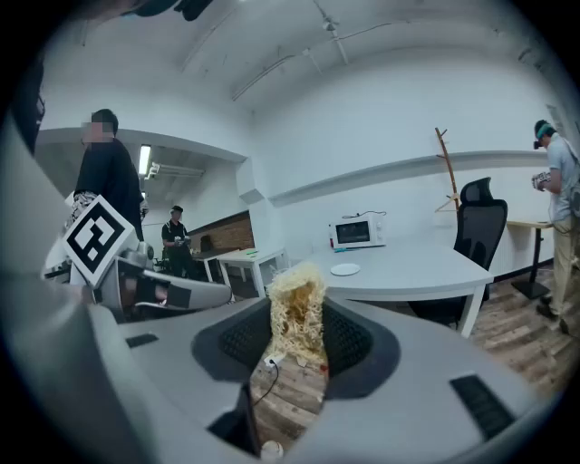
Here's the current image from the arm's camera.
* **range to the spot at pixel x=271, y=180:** 6ft
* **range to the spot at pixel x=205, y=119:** 4ft
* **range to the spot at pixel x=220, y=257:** 6ft
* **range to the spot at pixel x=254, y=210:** 7ft
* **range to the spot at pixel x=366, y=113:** 4ft
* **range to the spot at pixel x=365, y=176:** 5ft
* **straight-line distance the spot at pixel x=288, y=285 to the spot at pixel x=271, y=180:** 6ft
